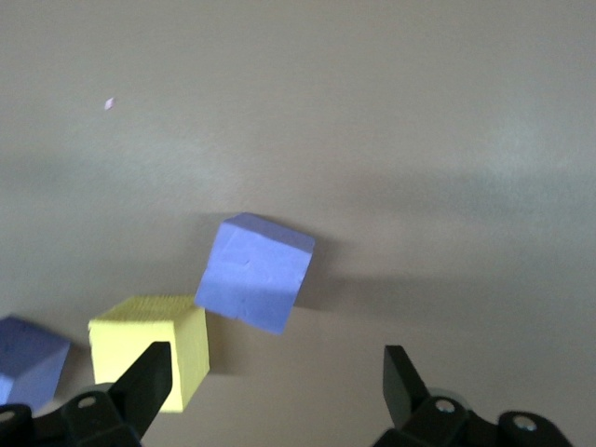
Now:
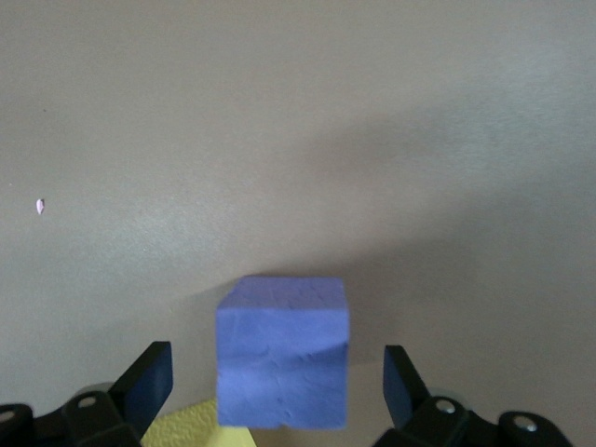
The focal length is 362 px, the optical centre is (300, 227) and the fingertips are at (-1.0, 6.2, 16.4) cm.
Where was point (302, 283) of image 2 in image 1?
[286, 231]
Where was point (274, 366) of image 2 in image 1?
[247, 275]
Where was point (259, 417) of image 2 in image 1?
[224, 307]
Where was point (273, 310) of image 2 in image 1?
[261, 236]
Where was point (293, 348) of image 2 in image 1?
[265, 268]
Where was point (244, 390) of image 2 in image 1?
[221, 285]
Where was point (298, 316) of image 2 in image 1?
[277, 246]
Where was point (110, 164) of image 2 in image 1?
[174, 91]
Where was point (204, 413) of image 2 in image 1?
[180, 300]
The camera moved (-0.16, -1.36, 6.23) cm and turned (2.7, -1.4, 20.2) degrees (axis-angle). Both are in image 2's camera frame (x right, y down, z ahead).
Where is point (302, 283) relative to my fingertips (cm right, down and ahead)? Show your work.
Match in image 1: (286, 231)
Lens distortion: small
Corrected for the turn = (286, 231) rotated by (-2.7, 1.4, -20.2) degrees = (300, 251)
Shift in y = 251 - 283 = -32 px
Pixels from centre = 251 - 227 = 24 px
Depth = (focal length * move down - pixels from centre * move ahead) / shift = (362 * (-1.36) - 24 * 6.23) / (-32) = (-492.32 - 149.52) / (-32) = -641.84 / (-32) = 20.1 cm
Right of the camera = (x - centre x) * depth / focal length = (302 - 300) * 20.1 / 362 = 0.1 cm
Down from the camera = (y - centre y) * depth / focal length = (283 - 227) * 20.1 / 362 = 3.1 cm
From the fingertips = (right, down, depth) - fingertips = (0.1, 3.1, 20.1) - (-1.0, 6.2, 16.4) = (1.1, -3.1, 3.7) cm
Is that point where the fingertips would close? no
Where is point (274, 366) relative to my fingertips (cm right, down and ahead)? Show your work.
Match in image 1: (247, 275)
Lens distortion: small
Corrected for the turn = (247, 275) rotated by (-2.7, 1.4, -20.2) degrees = (278, 306)
Shift in y = 306 - 366 = -60 px
Pixels from centre = 306 - 227 = 79 px
Depth = (focal length * move down - pixels from centre * move ahead) / shift = (362 * (-1.36) - 79 * 6.23) / (-60) = (-492.32 - 492.17) / (-60) = -984.49 / (-60) = 16.4 cm
Right of the camera = (x - centre x) * depth / focal length = (274 - 300) * 16.4 / 362 = -1.2 cm
Down from the camera = (y - centre y) * depth / focal length = (366 - 227) * 16.4 / 362 = 6.3 cm
From the fingertips = (right, down, depth) - fingertips = (-1.2, 6.3, 16.4) - (-1.0, 6.2, 16.4) = (-0.2, 0.1, 0.0) cm
Is that point where the fingertips would close? yes
